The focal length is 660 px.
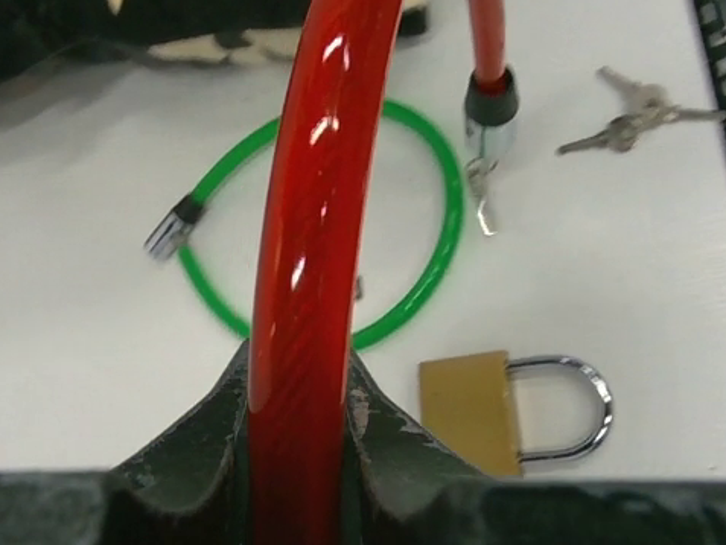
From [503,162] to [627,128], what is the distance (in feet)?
0.229

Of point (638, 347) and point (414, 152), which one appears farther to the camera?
point (414, 152)

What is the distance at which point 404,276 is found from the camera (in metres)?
0.417

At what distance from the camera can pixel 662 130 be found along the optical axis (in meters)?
0.364

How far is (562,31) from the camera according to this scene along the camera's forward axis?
0.407m

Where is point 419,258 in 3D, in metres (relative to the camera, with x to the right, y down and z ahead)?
(0.034, -0.009, 0.416)

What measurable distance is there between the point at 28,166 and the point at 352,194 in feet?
2.278

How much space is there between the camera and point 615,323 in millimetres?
351

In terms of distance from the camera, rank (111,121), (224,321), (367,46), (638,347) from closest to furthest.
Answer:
(367,46) < (638,347) < (224,321) < (111,121)

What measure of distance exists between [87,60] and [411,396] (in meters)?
0.481

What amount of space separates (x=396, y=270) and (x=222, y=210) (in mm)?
166

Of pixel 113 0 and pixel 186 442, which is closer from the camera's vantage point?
pixel 186 442

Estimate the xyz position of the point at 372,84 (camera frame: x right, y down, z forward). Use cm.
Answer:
(0.1, -2.5, 8.7)

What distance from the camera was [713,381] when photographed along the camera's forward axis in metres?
0.323

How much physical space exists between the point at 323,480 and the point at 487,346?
0.299 m

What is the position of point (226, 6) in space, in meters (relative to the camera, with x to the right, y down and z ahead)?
(-0.088, -0.170, 0.413)

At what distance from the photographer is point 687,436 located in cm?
32.2

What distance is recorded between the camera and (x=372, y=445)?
0.291 ft

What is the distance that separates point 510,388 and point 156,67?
0.445 m

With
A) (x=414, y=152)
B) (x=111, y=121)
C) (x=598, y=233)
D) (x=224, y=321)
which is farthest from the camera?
(x=111, y=121)

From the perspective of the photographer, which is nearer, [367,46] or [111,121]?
[367,46]

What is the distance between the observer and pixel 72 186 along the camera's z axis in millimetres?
622

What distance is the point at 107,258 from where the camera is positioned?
22.33 inches
